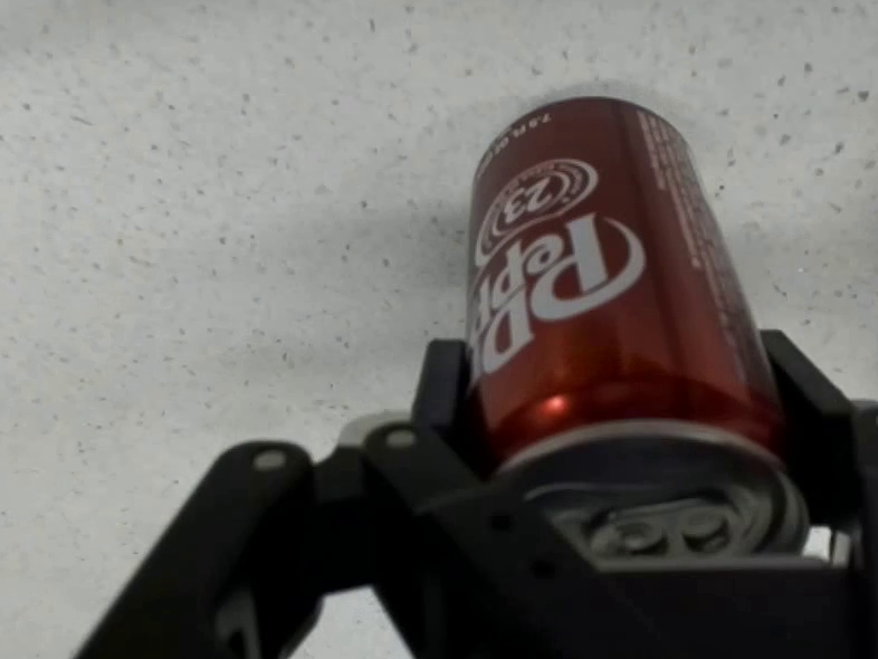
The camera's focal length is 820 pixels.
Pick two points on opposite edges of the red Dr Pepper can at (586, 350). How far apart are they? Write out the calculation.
Real size: about 5.1 cm
Edges: (470, 383), (746, 306)
Apparent size = sqrt((746 - 470)^2 + (383 - 306)^2) = 287 px
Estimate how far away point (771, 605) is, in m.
0.088
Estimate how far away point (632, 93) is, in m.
0.210
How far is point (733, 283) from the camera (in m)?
0.155
